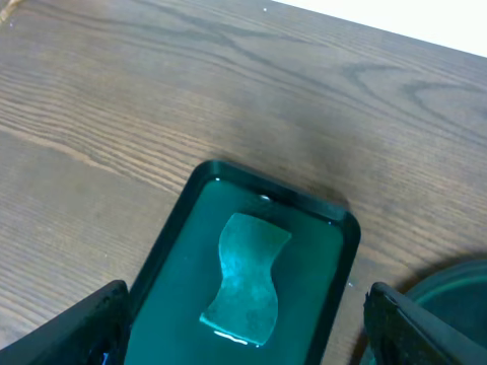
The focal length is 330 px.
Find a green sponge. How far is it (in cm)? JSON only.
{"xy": [248, 273], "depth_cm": 32.7}
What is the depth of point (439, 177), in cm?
39.9
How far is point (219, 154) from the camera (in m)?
0.41
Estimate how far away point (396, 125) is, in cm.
42.8
